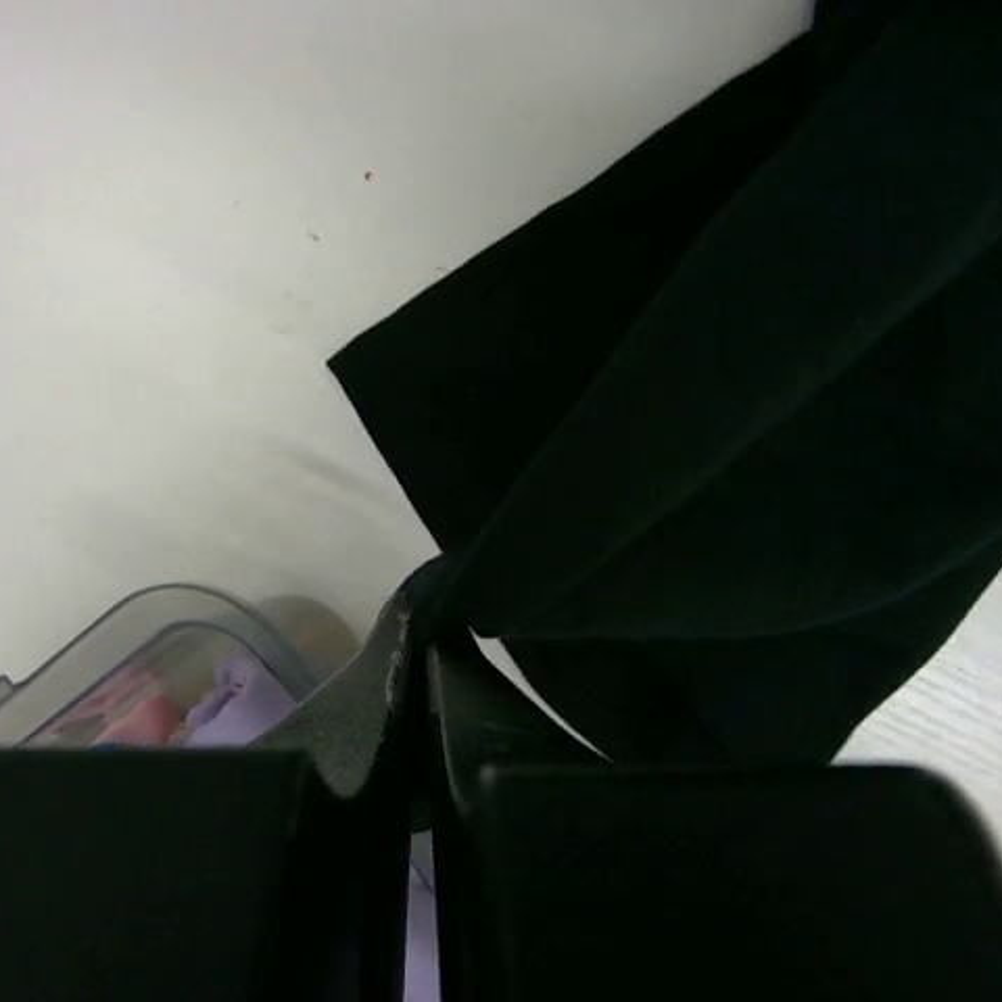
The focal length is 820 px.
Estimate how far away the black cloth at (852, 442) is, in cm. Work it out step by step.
True span ~ 17.7 cm
Opposite edges: (639, 148), (970, 604)
Apparent span = sqrt((970 - 639)**2 + (604 - 148)**2) = 563 px
Distance from the camera = focal length * true span / apparent span = 820 * 17.7 / 563 = 25.8 cm
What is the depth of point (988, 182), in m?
0.214
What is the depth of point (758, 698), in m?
0.270
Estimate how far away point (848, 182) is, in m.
0.223
